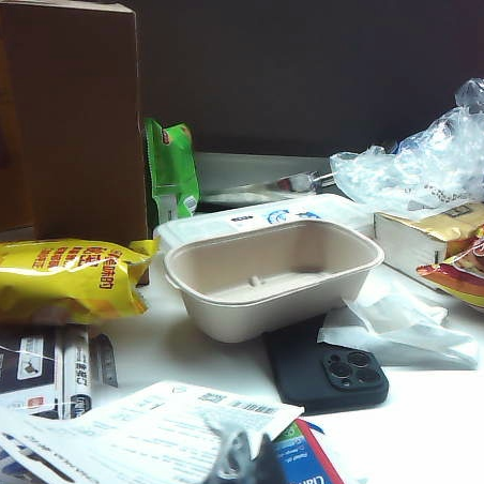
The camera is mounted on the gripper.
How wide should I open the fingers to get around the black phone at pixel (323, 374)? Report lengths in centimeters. 7.9 centimeters
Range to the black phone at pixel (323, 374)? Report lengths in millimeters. 355 millimeters
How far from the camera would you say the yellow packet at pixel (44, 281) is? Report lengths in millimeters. 330 millimeters
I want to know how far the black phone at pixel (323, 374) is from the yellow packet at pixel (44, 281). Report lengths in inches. 8.0 inches
